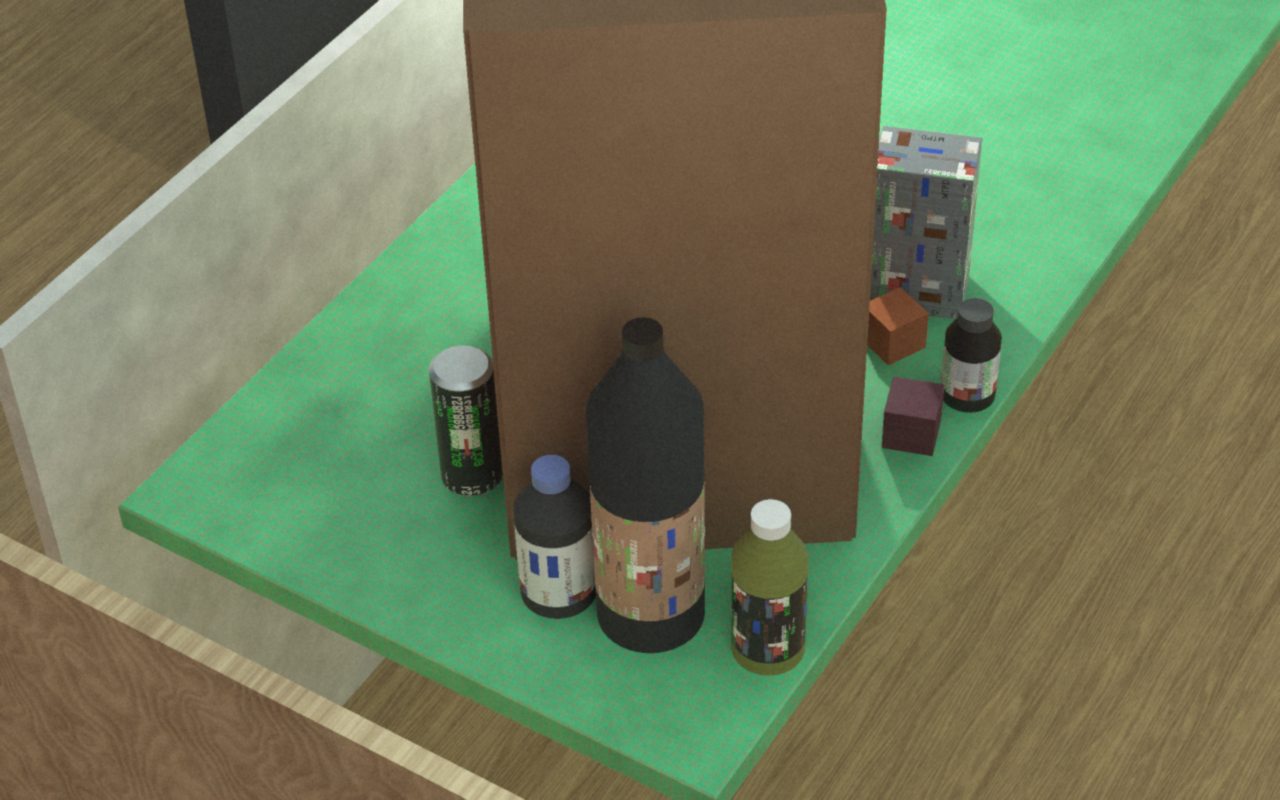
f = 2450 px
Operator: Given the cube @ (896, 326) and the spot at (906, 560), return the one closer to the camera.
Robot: cube @ (896, 326)
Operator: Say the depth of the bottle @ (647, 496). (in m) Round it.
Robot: 1.8
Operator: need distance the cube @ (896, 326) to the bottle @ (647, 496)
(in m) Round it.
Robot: 0.4
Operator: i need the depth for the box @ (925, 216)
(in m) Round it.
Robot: 2.1
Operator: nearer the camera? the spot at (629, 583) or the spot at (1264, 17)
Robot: spot at (629, 583)
